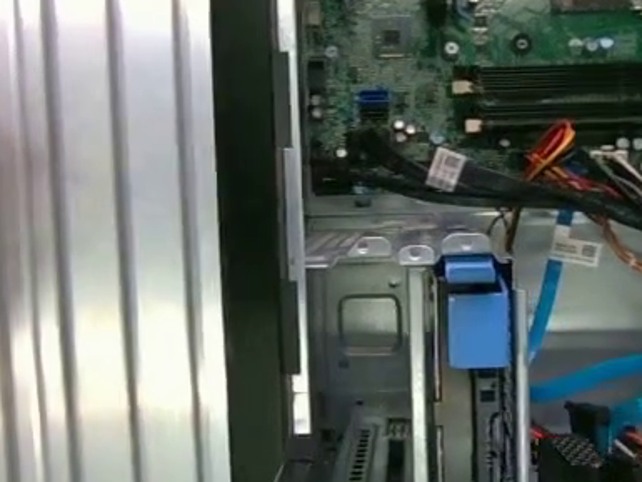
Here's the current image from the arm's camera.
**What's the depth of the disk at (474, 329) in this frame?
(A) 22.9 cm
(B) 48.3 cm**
(A)

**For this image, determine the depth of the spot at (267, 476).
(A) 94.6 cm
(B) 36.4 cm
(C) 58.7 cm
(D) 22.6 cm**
(D)

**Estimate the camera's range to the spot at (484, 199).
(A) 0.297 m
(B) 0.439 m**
(A)

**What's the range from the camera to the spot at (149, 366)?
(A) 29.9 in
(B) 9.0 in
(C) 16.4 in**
(C)

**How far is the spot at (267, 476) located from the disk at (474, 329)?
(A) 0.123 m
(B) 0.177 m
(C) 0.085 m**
(C)

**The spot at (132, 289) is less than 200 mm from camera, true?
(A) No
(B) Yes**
(A)

